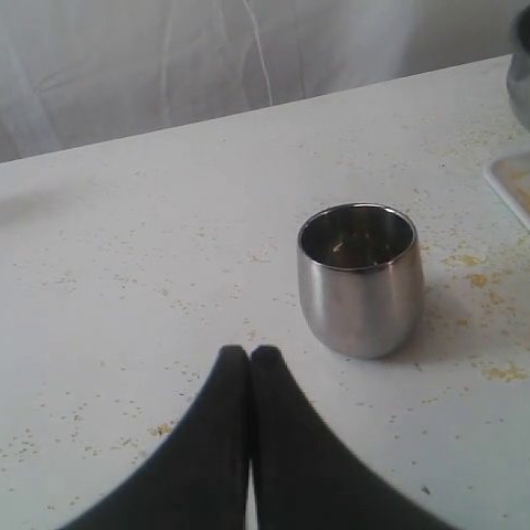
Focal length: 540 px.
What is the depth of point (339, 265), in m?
0.34
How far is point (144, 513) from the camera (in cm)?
6.1
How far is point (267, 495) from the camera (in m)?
0.07
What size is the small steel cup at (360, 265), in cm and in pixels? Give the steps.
Real span ≈ 9.1 cm
Endpoints: (360, 203), (360, 358)
Apparent span = 358 - 203 = 155 px
